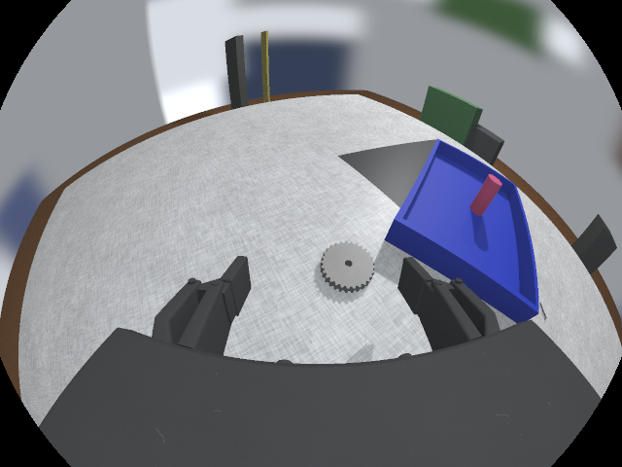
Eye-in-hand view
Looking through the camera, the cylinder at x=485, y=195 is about 21.7 centimetres away.
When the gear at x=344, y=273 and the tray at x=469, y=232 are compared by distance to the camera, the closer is the gear.
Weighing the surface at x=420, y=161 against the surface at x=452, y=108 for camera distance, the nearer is the surface at x=420, y=161.
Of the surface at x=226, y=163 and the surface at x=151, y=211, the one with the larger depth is the surface at x=226, y=163.
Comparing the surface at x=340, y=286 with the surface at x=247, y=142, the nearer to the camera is the surface at x=340, y=286.
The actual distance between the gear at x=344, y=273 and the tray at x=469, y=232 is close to 19.0 centimetres.
